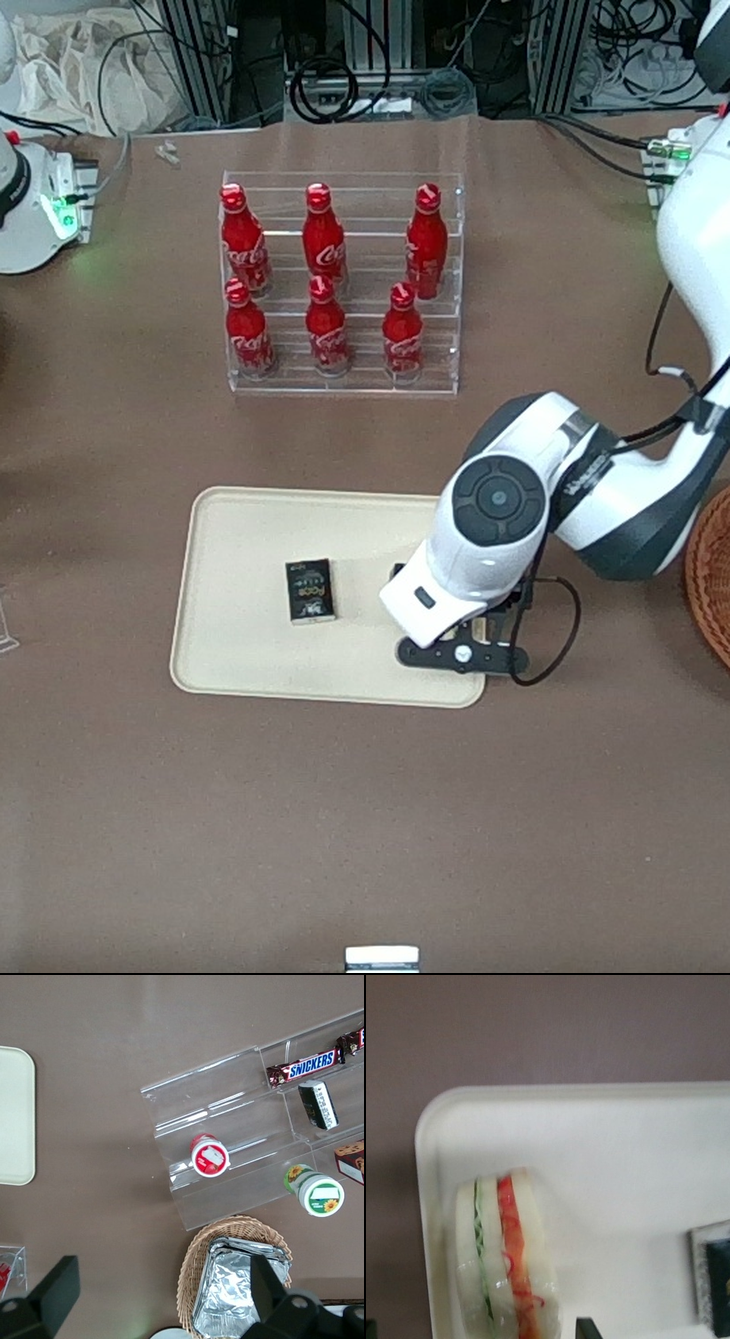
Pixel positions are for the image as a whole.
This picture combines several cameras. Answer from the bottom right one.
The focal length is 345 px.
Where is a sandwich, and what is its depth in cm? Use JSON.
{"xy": [504, 1280], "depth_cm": 16.8}
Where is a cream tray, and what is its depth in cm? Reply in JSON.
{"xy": [637, 1147], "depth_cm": 23.7}
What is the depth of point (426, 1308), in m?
0.248
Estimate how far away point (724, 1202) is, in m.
0.247
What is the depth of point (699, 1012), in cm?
22.6
